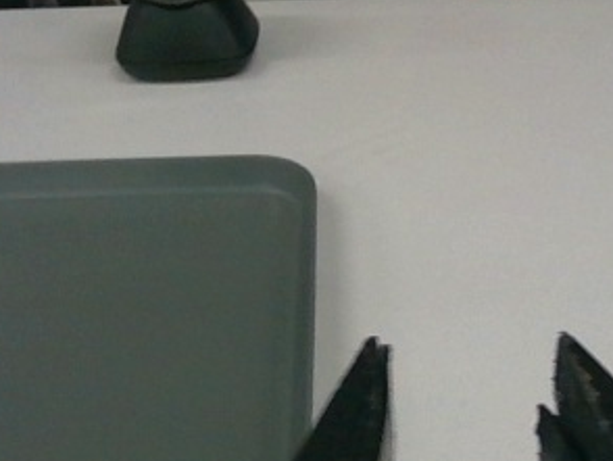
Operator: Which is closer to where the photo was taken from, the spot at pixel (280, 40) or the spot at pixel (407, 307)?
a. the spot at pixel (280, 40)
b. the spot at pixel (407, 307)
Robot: b
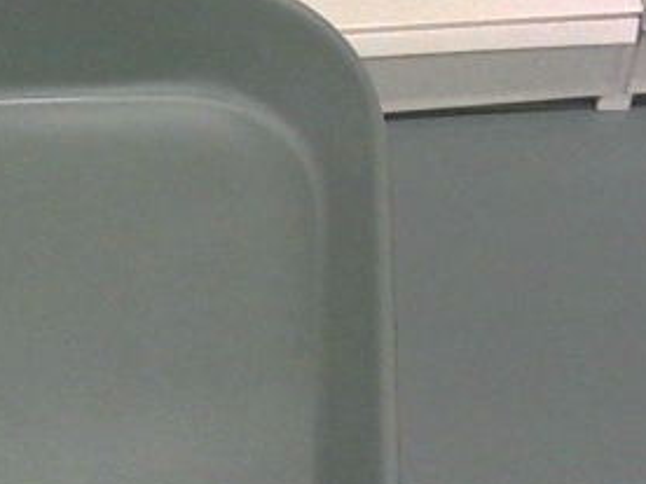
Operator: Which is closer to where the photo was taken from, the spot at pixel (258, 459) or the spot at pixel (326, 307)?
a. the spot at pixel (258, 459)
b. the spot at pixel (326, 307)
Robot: a
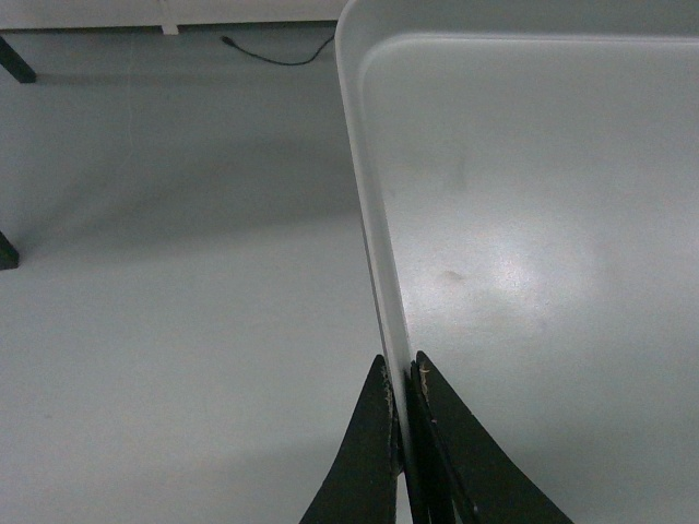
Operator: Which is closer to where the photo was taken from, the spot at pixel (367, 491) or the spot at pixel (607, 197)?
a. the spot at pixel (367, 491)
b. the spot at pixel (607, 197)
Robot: a
